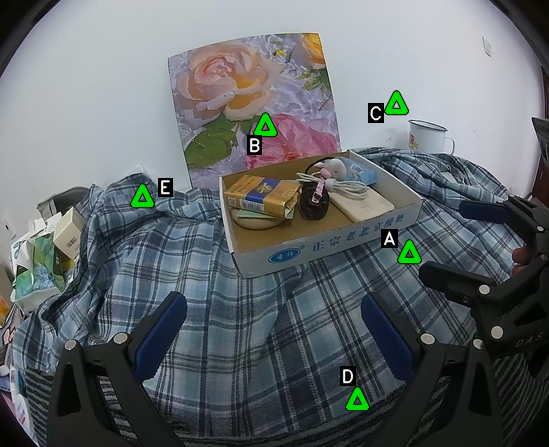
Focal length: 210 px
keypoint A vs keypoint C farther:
Keypoint C
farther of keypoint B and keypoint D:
Keypoint B
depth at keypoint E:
33.4 cm
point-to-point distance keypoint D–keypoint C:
61.9 cm
